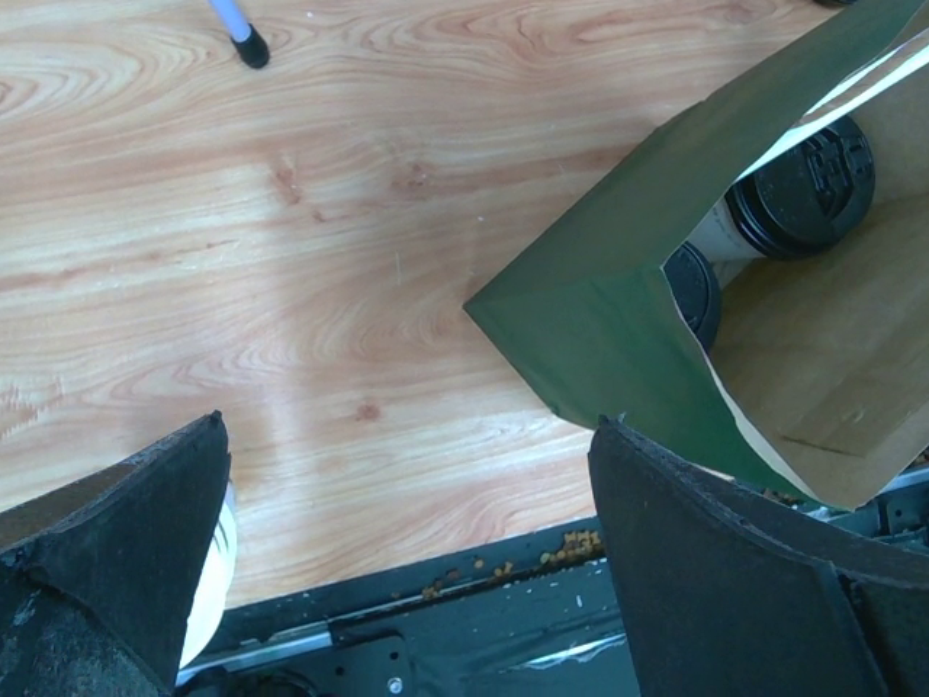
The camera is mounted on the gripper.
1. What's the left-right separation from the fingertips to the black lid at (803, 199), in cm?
21.3 cm right
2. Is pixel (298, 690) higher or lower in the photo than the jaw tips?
lower
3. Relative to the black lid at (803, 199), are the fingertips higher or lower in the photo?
lower
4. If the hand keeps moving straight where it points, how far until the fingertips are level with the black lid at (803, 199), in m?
0.200 m
